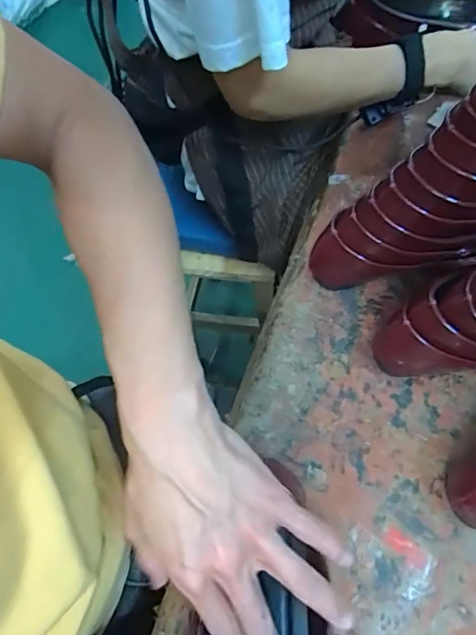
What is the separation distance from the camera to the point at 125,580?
1.402 feet

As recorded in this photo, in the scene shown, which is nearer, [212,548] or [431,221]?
[212,548]

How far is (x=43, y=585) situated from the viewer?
0.323m

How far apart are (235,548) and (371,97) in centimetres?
44.6

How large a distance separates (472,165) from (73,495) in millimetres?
390

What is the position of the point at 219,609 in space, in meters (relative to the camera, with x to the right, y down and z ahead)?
(-0.011, 0.181, 0.295)

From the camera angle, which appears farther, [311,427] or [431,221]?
[311,427]

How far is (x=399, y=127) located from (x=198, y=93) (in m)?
0.253

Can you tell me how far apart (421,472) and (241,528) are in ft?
0.586

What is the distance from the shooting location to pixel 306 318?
44.7 cm

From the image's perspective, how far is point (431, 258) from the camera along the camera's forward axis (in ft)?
1.334

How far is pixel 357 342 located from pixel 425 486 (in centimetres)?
13.5

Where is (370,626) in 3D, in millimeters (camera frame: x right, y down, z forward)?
(96, 220, 333)

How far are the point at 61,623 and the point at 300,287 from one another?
333 mm

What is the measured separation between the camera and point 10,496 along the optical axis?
0.311 metres

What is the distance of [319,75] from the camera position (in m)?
0.456

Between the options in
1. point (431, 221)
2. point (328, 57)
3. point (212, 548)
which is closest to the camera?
point (212, 548)

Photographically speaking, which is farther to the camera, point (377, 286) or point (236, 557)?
point (377, 286)

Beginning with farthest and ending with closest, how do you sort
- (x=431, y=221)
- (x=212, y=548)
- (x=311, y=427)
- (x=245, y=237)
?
1. (x=245, y=237)
2. (x=311, y=427)
3. (x=431, y=221)
4. (x=212, y=548)

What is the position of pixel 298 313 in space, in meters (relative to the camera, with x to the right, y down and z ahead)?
(0.062, -0.005, 0.450)

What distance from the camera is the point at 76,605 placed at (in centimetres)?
34.7

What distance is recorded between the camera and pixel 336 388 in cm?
41.1

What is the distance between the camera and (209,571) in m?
0.280
